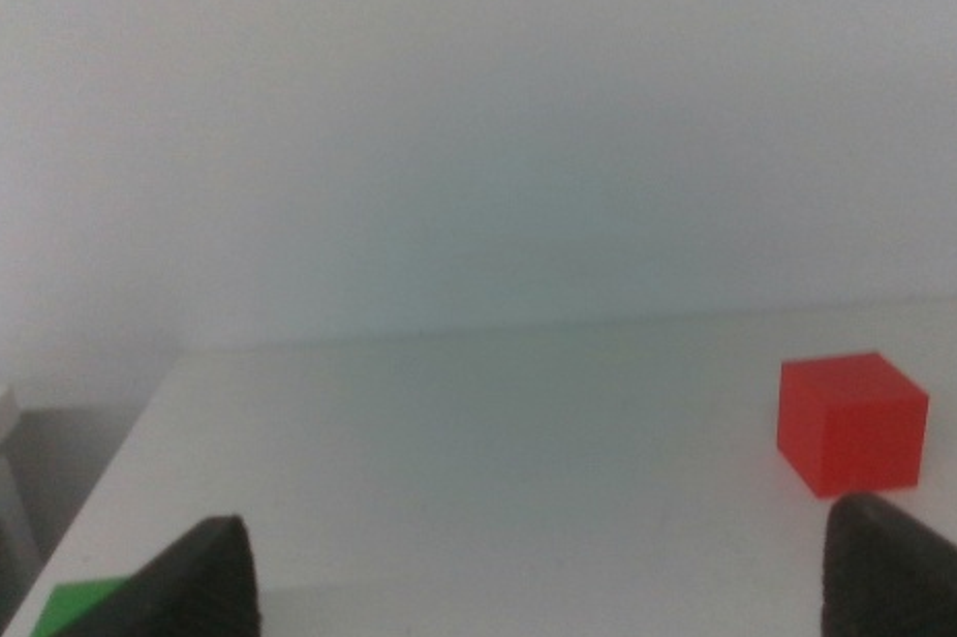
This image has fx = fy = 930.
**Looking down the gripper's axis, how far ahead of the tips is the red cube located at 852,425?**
The red cube located at 852,425 is 11.4 inches ahead.

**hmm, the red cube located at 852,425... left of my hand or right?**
I'm going with right.

